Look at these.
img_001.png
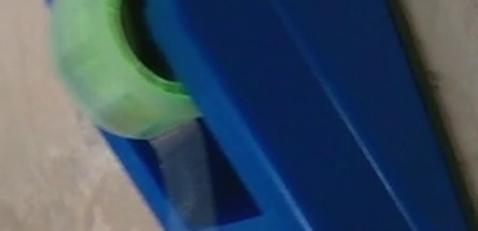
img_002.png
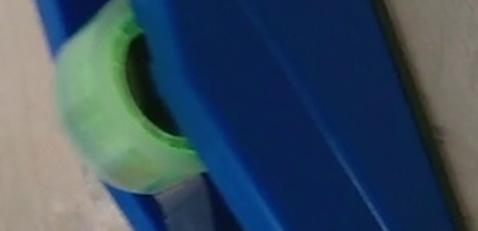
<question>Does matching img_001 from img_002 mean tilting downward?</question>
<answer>yes</answer>
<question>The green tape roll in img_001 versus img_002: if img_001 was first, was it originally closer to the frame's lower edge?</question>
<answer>no</answer>
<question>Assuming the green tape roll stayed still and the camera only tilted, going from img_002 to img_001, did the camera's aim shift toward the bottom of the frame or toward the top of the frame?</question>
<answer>toward the bottom of the frame</answer>
